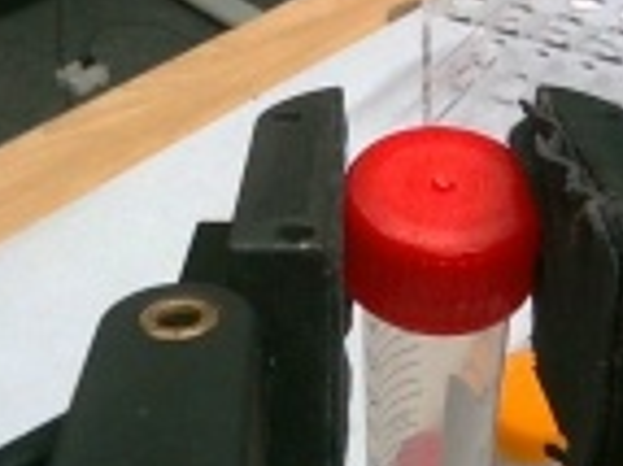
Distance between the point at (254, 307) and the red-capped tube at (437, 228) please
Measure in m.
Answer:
0.023 m
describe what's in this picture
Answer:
Black gripper jaws are around a clear tube with a red screw cap, above a white surface with a wooden edge, with something orange behind the tube and a clear plastic structure in the background.
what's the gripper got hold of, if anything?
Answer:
a red-capped clear tube
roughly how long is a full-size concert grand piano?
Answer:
about 2.7 m
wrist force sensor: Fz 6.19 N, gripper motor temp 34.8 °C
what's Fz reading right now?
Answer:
Fz is reading 6.19 N.
